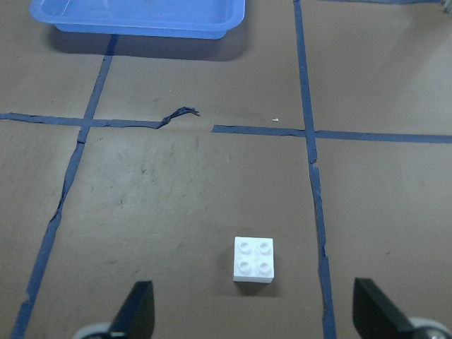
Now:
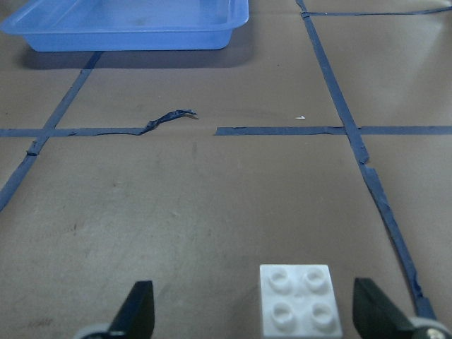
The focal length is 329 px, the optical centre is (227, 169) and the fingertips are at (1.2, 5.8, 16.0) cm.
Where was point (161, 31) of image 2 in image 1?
[170, 29]
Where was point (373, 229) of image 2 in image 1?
[307, 213]
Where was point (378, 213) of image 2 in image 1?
[313, 202]
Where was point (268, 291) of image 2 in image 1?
[238, 252]
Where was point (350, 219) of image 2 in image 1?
[294, 205]
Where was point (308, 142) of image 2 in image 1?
[277, 142]
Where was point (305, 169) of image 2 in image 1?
[272, 166]
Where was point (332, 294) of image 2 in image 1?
[272, 256]
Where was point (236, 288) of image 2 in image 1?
[221, 246]
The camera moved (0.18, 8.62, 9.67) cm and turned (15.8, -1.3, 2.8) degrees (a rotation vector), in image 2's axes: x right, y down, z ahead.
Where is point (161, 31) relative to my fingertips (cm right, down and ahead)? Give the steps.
In image 1: (170, 29)
Lens distortion: small
Without the rotation = (170, 29) rotated by (-15.8, 1.3, -2.8) degrees = (177, 130)
Disparity in y = 130 - 31 = 99 px
Pixels from centre = 130 - 169 = -39 px
Depth = (focal length * move down - pixels from centre * move ahead) / disparity = (329 * 8.62 - (-39) * 9.67) / 99 = (2835.98 - (-377.13)) / 99 = 3213.11 / 99 = 32.5 cm
Right of the camera = (x - centre x) * depth / focal length = (161 - 227) * 32.5 / 329 = -6.5 cm
Down from the camera = (y - centre y) * depth / focal length = (31 - 169) * 32.5 / 329 = -13.6 cm
Offset = (right, down, depth) - fingertips = (-6.5, -13.6, 32.5) - (1.2, 5.8, 16.0) = (-7.7, -19.4, 16.5) cm
Between the fingers? no
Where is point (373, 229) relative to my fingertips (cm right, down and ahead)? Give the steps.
In image 1: (307, 213)
Lens distortion: small
Without the rotation = (307, 213) rotated by (-15.8, 1.3, -2.8) degrees = (326, 307)
Disparity in y = 307 - 229 = 78 px
Pixels from centre = 307 - 169 = 138 px
Depth = (focal length * move down - pixels from centre * move ahead) / disparity = (329 * 8.62 - 138 * 9.67) / 78 = (2835.98 - 1334.46) / 78 = 1501.52 / 78 = 19.3 cm
Right of the camera = (x - centre x) * depth / focal length = (373 - 227) * 19.3 / 329 = 8.6 cm
Down from the camera = (y - centre y) * depth / focal length = (229 - 169) * 19.3 / 329 = 3.5 cm
Offset = (right, down, depth) - fingertips = (8.6, 3.5, 19.3) - (1.2, 5.8, 16.0) = (7.4, -2.3, 3.3) cm
Between the fingers? no
